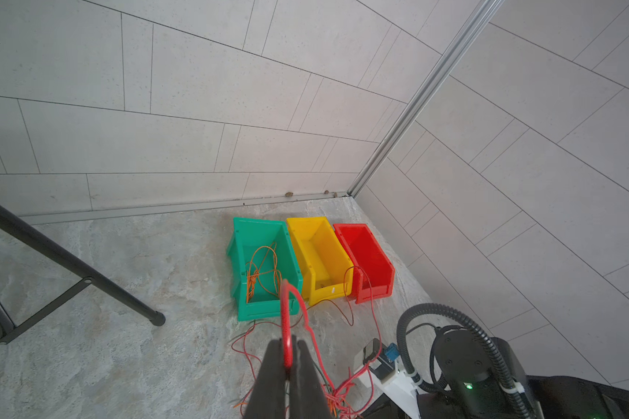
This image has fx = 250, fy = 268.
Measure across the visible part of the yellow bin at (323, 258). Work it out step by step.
Actual size ≈ 17.9 cm
Edges: (314, 217), (331, 298)
Apparent size = sqrt((331 - 314)^2 + (298 - 217)^2) = 83 px
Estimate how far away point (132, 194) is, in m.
0.51
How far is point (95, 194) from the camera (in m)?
0.47
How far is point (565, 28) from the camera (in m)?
0.50
